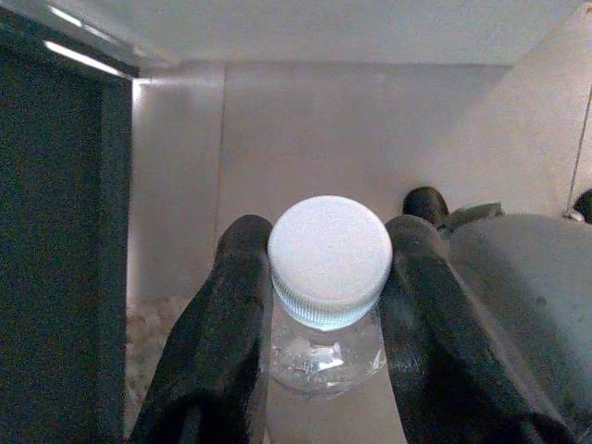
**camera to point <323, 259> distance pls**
Approx. 8.3 cm

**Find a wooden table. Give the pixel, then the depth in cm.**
No wooden table in this image

